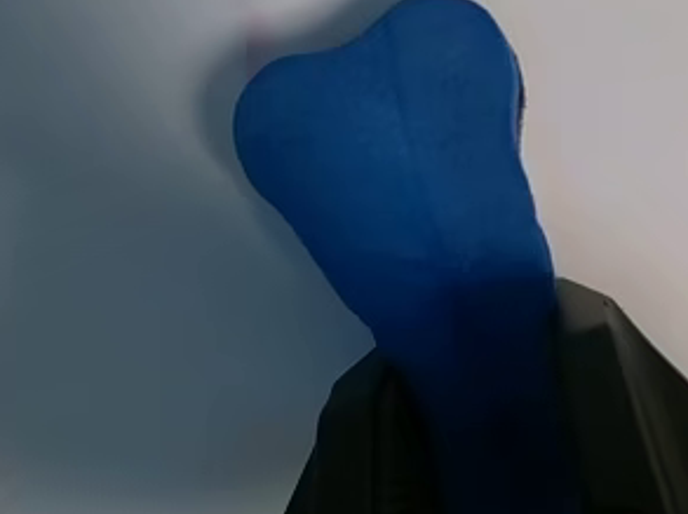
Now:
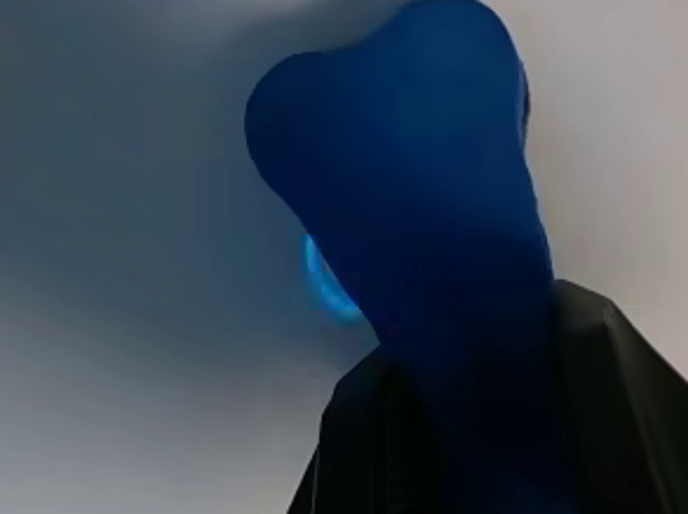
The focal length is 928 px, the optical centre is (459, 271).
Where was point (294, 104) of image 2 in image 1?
moved
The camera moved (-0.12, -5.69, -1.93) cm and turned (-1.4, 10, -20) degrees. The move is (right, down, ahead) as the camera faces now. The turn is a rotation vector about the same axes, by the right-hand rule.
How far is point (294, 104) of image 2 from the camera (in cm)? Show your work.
Match in image 1: it moved, so can't triangulate
Depth ≈ 12.0 cm
